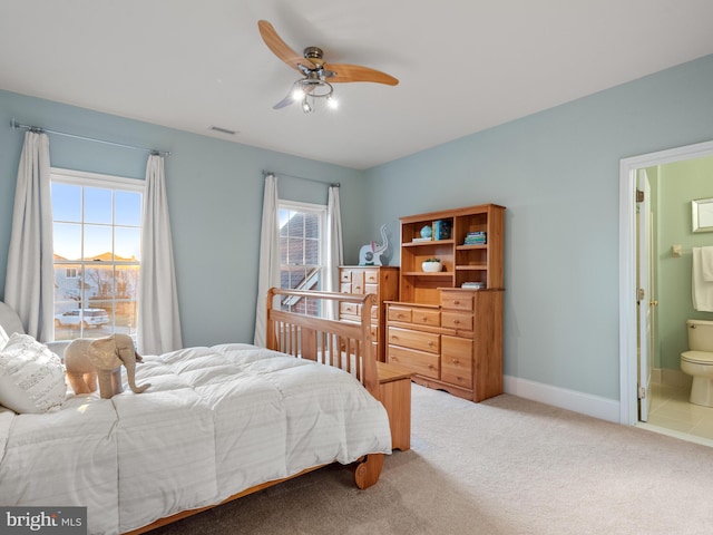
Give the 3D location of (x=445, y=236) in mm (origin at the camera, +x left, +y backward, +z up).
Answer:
(-972, -4195, 336)

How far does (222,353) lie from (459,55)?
8.54 feet

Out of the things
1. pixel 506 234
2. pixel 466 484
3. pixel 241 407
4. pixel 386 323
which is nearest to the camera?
pixel 241 407

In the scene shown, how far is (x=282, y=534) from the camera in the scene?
1752 mm

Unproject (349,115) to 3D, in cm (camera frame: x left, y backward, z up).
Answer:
(7, -366, 146)

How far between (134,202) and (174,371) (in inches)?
96.1

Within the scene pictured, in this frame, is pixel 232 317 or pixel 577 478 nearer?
pixel 577 478

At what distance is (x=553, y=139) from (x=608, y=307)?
1565 mm

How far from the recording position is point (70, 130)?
3.47 meters

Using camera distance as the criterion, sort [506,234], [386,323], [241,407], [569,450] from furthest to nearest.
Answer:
1. [386,323]
2. [506,234]
3. [569,450]
4. [241,407]

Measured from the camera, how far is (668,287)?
13.2 feet

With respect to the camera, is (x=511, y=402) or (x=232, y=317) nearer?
(x=511, y=402)

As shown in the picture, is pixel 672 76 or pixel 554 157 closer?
pixel 672 76

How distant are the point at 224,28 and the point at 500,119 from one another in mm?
2657

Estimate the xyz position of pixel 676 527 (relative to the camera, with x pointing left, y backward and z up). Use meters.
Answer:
(-1.52, -1.81, -1.23)

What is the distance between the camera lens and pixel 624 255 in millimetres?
3039

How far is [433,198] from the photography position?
4.64 m

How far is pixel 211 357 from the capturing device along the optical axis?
2.44 meters

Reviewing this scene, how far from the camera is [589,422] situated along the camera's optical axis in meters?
3.07

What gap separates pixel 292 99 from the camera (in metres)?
2.73

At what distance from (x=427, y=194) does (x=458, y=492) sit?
11.2 feet

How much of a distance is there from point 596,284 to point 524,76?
1.80 m

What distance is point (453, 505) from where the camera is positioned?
1.97m
